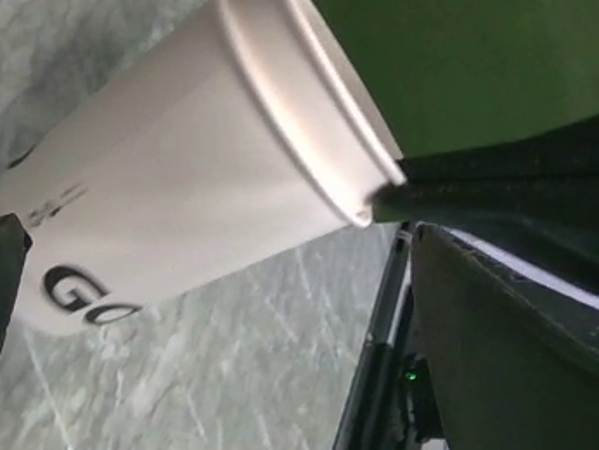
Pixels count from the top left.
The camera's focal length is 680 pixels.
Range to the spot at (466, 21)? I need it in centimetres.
around 46.4 cm
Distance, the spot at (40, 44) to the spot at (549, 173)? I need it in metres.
around 0.219 m
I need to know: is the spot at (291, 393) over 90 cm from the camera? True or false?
false
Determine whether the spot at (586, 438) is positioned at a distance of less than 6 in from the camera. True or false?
true
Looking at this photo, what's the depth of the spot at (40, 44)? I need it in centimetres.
around 28.4 cm
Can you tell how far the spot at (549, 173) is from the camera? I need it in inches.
around 6.7 in
